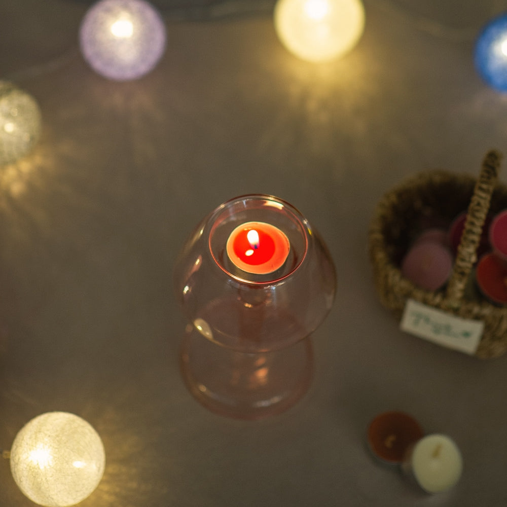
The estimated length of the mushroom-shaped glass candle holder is 13.8 cm.
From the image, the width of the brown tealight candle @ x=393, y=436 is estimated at 3.7 cm.
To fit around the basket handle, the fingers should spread 1.1 cm.
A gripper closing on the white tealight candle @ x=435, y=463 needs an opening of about 3.8 cm.
